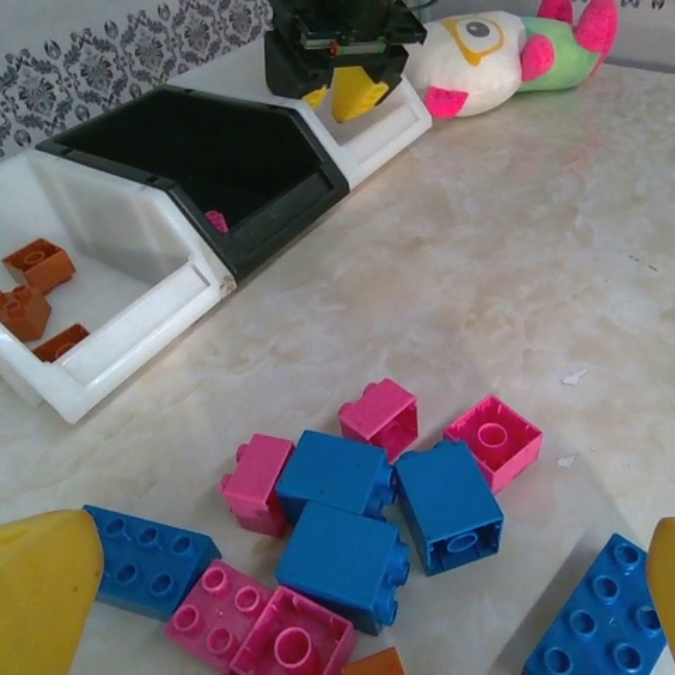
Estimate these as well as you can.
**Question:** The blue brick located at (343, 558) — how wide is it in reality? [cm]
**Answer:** Around 4.7 centimetres, I'd say.

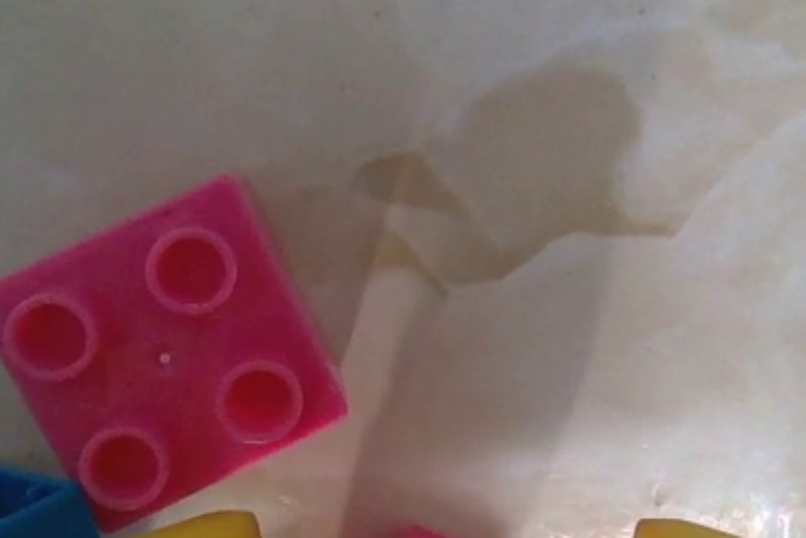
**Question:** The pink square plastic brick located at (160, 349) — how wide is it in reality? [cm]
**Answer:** Around 3.1 centimetres, I'd say.

